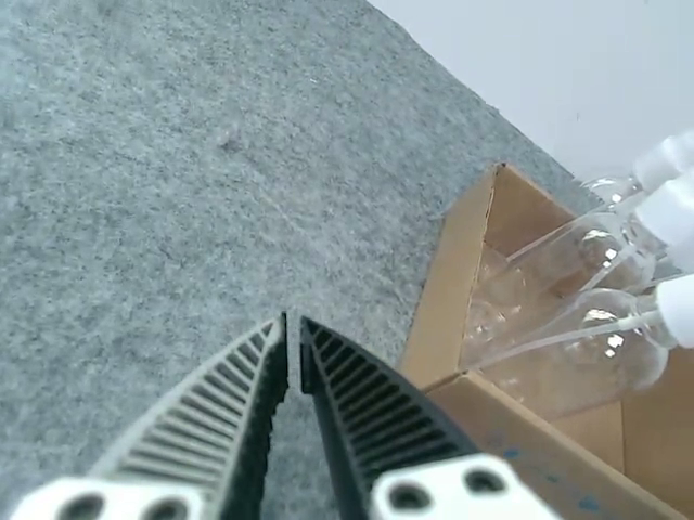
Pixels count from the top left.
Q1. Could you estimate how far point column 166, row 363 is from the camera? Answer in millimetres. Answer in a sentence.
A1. From the viewpoint of this photo, point column 166, row 363 is 177 mm away.

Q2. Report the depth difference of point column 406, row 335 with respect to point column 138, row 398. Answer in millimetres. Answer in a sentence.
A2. Taking point column 138, row 398 as the reference, point column 406, row 335 is farther away by 75 mm.

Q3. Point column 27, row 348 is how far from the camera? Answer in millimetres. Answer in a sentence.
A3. Measured from the camera, point column 27, row 348 is 157 mm away.

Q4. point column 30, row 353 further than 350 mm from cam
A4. no

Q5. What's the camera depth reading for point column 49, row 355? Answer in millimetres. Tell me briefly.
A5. Point column 49, row 355 sits 160 mm from the camera.

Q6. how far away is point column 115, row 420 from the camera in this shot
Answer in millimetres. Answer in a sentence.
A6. Along the camera's viewing axis, point column 115, row 420 is 162 mm out.

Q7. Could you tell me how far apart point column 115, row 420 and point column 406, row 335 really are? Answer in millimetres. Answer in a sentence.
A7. The real-world distance between point column 115, row 420 and point column 406, row 335 is approximately 135 mm.

